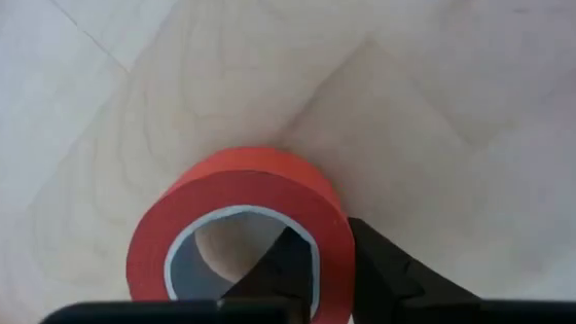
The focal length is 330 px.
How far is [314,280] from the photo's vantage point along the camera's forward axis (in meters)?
0.082

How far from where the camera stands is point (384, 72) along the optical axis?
100 mm

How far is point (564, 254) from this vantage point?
106 mm

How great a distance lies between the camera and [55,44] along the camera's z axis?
11.2cm

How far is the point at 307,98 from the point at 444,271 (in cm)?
7.6

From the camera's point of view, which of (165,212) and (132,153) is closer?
(165,212)

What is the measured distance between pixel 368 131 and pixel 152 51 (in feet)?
0.242

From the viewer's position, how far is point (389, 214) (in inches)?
4.37

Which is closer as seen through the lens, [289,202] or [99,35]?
[289,202]

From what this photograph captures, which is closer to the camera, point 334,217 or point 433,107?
point 334,217

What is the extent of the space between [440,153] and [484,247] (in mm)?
36

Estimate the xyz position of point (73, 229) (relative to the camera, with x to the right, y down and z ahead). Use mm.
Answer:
(-84, 27, 130)

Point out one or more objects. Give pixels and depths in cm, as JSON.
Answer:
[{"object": "red-orange tape roll", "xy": [241, 178], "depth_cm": 7.5}]

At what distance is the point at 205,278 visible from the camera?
3.97 inches

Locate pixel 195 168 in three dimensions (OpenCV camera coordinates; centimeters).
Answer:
(-2.5, 0.2, 9.0)

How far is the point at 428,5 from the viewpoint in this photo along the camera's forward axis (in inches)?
3.70

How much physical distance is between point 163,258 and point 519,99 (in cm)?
10.8

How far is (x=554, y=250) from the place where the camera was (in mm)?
106
